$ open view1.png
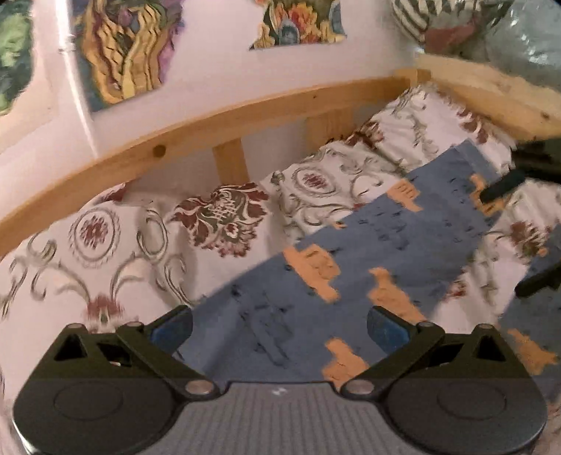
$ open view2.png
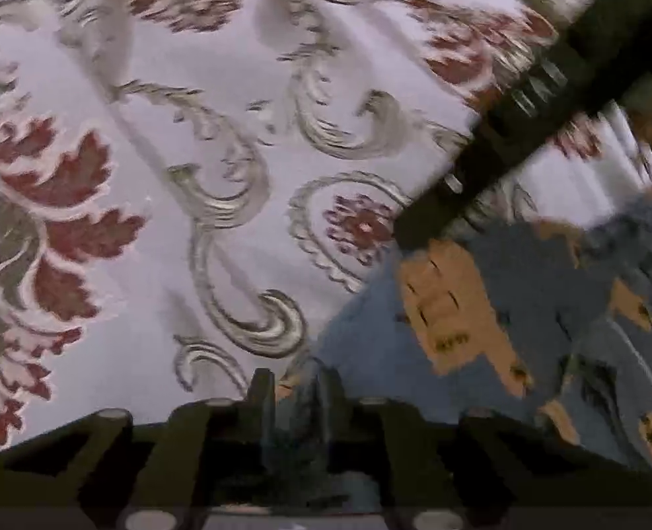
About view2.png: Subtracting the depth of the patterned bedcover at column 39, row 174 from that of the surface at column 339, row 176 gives 2.9 inches.
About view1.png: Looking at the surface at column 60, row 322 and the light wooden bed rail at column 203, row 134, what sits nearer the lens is the surface at column 60, row 322.
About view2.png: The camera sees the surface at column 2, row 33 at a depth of 7.8 inches.
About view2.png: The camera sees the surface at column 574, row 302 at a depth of 9.0 inches.
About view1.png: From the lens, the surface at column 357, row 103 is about 20.2 inches away.
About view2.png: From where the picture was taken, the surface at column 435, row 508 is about 2.4 inches away.
